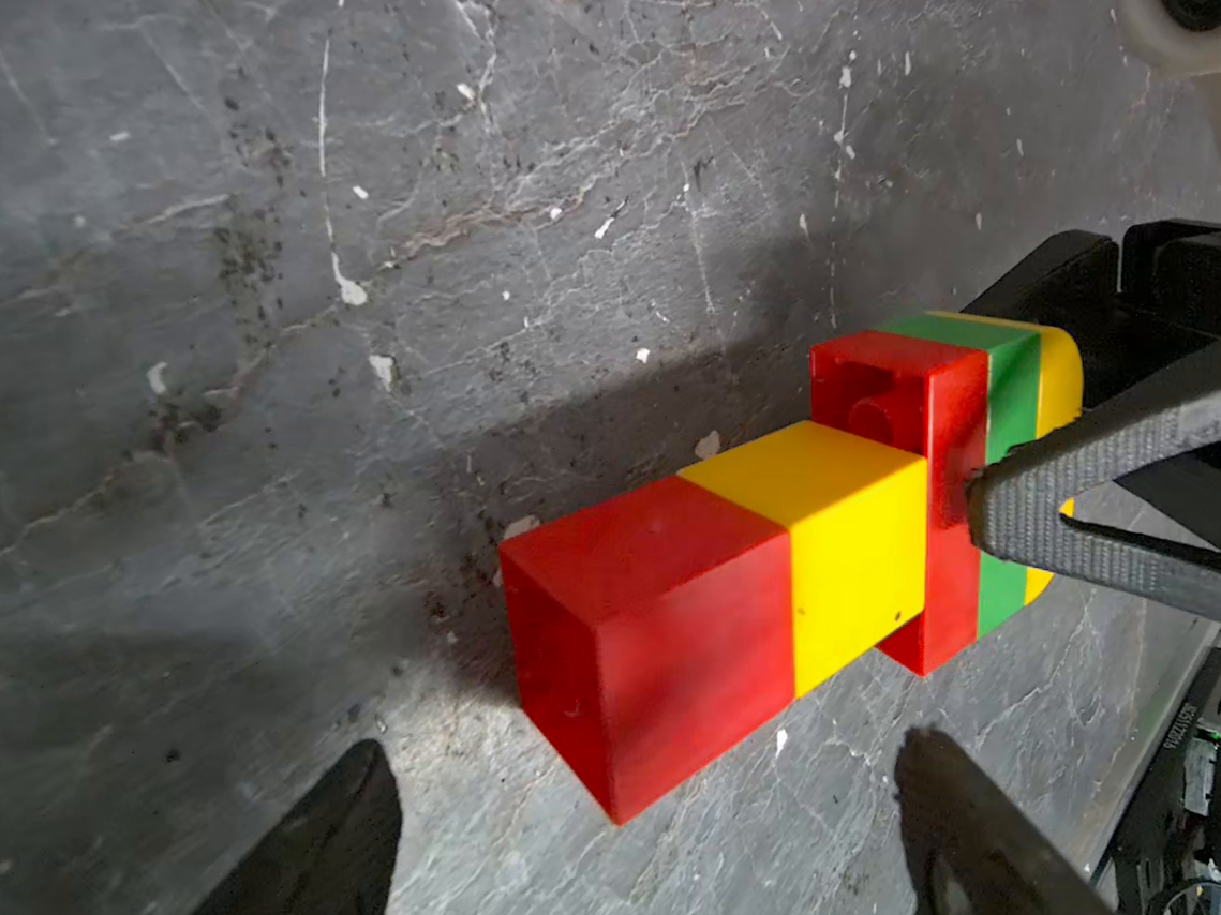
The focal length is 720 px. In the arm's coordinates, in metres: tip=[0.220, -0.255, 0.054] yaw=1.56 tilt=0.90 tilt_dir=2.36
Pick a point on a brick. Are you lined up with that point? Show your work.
Brick: at (650, 583)
Going straight down, the gripper lands at: (585, 757)
Gap right in the picture ~ 0.007 m
Gap up in the picture ~ 0.024 m
Picture right, in the arm's axes = (cos(yaw), sin(yaw)) = (cos(1.56), sin(1.56)) = (0.011, 1.000)
Picture up, in the arm's axes = (-sin(yaw), cos(yaw)) = (-1.000, 0.011)
Move = gap right * picture right + gap up * picture up = 0.007 * (0.011, 1.000) + 0.024 * (-1.000, 0.011) = (-0.024, 0.007) m
New position = tip + move = (0.220, -0.255) + (-0.024, 0.007) = (0.196, -0.248) m
Distance to move = sqrt((-0.024)**2 + 0.007**2) = 0.025 m
Lined up (within 0.02 m)? 0.025 >= 0.02, so no
